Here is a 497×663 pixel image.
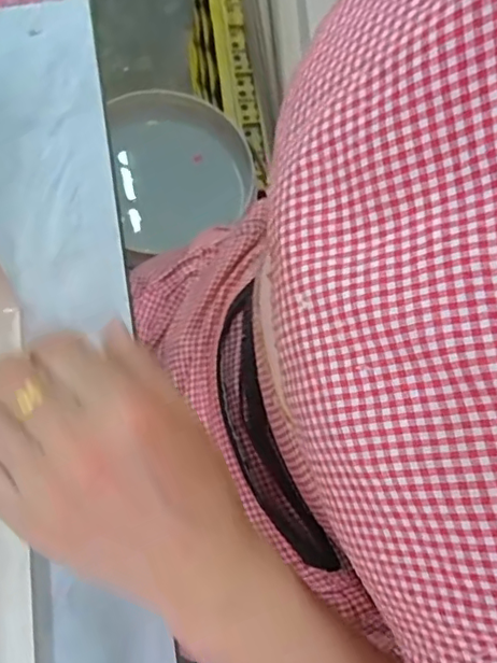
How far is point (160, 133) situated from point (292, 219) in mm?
737

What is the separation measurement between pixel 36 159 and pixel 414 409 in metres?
0.368

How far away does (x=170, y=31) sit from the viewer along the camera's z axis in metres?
1.379

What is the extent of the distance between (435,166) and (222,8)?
0.974 meters

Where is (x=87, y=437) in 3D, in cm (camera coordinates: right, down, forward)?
(-6.1, 4.1, 21.8)

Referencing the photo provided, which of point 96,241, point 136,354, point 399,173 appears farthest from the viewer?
point 96,241

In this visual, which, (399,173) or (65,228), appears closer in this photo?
(399,173)

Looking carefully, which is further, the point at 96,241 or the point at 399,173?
the point at 96,241

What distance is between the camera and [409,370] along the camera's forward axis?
17.9 cm

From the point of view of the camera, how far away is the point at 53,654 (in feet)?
1.062

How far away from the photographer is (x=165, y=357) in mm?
413

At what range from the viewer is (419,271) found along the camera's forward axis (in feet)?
0.600

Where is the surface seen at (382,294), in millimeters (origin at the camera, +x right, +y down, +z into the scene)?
(38, -9, 186)

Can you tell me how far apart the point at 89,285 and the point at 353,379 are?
0.873 ft

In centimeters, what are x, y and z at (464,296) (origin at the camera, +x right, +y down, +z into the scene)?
(5.7, -0.8, 17.4)

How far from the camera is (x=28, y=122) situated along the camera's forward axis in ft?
1.497

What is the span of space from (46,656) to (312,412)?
9.68 inches

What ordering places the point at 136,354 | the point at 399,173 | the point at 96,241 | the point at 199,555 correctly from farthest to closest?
the point at 96,241 > the point at 136,354 > the point at 199,555 > the point at 399,173

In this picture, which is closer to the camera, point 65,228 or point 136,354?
point 136,354

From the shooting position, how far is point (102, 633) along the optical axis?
0.334 meters

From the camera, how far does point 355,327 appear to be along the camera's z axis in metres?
0.190

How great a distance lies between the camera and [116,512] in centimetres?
22.1

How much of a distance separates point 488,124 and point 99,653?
12.82 inches
